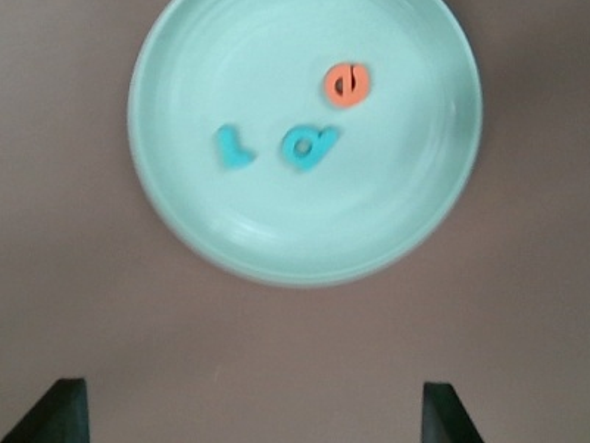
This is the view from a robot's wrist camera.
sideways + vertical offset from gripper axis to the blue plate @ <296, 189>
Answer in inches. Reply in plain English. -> In the gripper frame, pointing the fingers straight at the blue plate @ <296, 189> calls for a shift of 0.5 inches right and 1.4 inches up.
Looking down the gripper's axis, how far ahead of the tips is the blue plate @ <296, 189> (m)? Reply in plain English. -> The remaining forward travel before the fingers are even with the blue plate @ <296, 189> is 0.204 meters.
